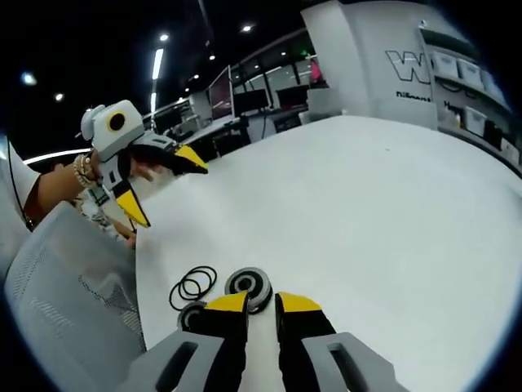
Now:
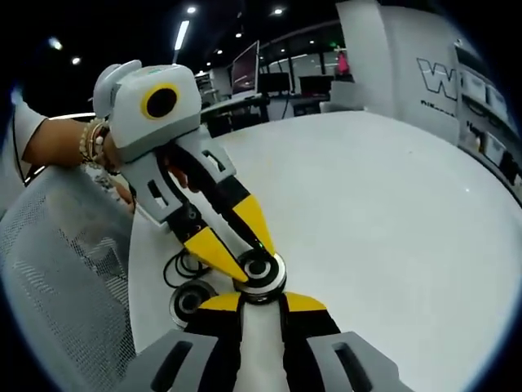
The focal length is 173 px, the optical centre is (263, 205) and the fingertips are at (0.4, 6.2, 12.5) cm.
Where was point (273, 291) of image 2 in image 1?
[262, 303]
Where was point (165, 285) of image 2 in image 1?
[172, 308]
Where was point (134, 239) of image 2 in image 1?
[138, 268]
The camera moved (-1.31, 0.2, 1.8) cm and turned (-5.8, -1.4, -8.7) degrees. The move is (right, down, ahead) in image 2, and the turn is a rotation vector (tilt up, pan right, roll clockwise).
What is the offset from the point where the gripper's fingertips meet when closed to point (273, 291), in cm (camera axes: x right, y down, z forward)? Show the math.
Match in image 1: (262, 303)
Lens distortion: too large to triangulate
Depth by eye: about 10.9 cm
Right of the camera: about 0.6 cm
Down from the camera: about 6.0 cm
From the fingertips = (right, down, depth) - fingertips = (0.6, 6.0, 10.9) - (0.4, 6.2, 12.5) = (0.2, -0.2, -1.6) cm
Between the fingers? yes
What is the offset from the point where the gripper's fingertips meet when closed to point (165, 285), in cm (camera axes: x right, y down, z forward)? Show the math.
Match in image 1: (172, 308)
Lens distortion: too large to triangulate
Depth by eye: about 13.5 cm
Right of the camera: about -9.5 cm
Down from the camera: about 7.7 cm
From the fingertips = (right, down, depth) - fingertips = (-9.5, 7.7, 13.5) - (0.4, 6.2, 12.5) = (-9.9, 1.5, 1.0) cm
Between the fingers? no
